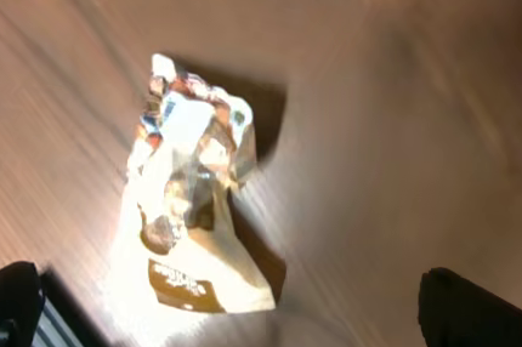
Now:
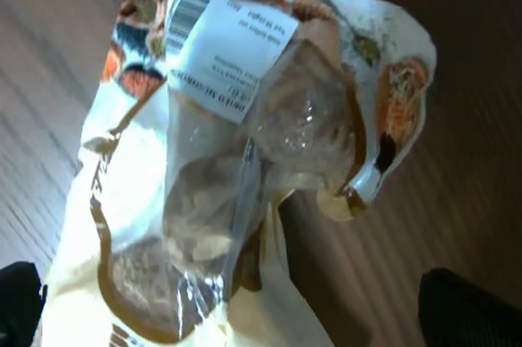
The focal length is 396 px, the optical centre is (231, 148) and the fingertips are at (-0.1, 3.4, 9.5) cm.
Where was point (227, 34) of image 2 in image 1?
[187, 115]
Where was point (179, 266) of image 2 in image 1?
[170, 219]
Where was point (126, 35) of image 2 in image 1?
[147, 121]
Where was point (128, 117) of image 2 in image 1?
[146, 154]
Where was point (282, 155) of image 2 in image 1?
[208, 164]
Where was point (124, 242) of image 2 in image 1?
[152, 219]
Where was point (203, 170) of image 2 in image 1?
[177, 173]
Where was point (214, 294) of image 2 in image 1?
[183, 227]
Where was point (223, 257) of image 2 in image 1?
[187, 212]
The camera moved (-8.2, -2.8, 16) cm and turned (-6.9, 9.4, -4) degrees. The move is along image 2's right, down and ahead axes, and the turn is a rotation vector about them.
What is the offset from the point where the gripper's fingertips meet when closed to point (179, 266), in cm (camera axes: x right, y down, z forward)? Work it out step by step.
Same point in image 1: (170, 219)
Lens distortion: small
Corrected for the turn = (170, 219) rotated by (6.9, -9.4, 4) degrees = (99, 166)
Disparity in y = 166 - 266 = -100 px
Pixels from centre = 166 - 148 = 18 px
Depth = (focal length · move down - pixels from centre · move ahead) / disparity = (396 · (-2.8) - 18 · 16) / (-100) = (-1108.8 - 288) / (-100) = -1396.8 / (-100) = 14.0 cm
Right of the camera = (x - centre x) · depth / focal length = (179 - 231) · 14.0 / 396 = -1.8 cm
Down from the camera = (y - centre y) · depth / focal length = (266 - 148) · 14.0 / 396 = 4.2 cm
Offset = (right, down, depth) - fingertips = (-1.8, 4.2, 14.0) - (-0.1, 3.4, 9.5) = (-1.7, 0.8, 4.5) cm
Would the fingertips close on that exact spot? no
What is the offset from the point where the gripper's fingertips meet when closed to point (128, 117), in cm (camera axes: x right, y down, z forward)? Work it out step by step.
Same point in image 1: (146, 154)
Lens distortion: small
Corrected for the turn = (146, 154) rotated by (6.9, -9.4, 4) degrees = (76, 96)
Disparity in x = 76 - 128 = -52 px
Pixels from centre = 76 - 231 = -155 px
Depth = (focal length · move right - pixels from centre · move ahead) / disparity = (396 · (-8.2) - (-155) · 16) / (-52) = (-3247.2 - (-2480)) / (-52) = -767.2 / (-52) = 14.8 cm
Right of the camera = (x - centre x) · depth / focal length = (128 - 231) · 14.8 / 396 = -3.8 cm
Down from the camera = (y - centre y) · depth / focal length = (117 - 148) · 14.8 / 396 = -1.2 cm
Offset = (right, down, depth) - fingertips = (-3.8, -1.2, 14.8) - (-0.1, 3.4, 9.5) = (-3.7, -4.6, 5.3) cm
Would the fingertips close on that exact spot? no
